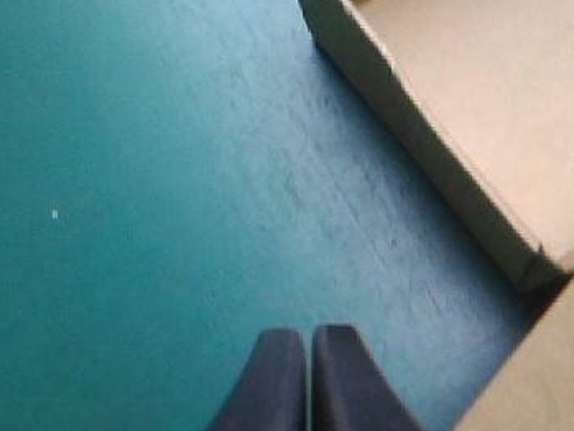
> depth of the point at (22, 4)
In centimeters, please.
48.5
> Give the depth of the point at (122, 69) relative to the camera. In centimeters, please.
46.3
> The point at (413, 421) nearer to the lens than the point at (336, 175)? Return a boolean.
true
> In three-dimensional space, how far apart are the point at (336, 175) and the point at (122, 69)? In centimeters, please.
14.0
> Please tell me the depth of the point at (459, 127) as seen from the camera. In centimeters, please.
42.1
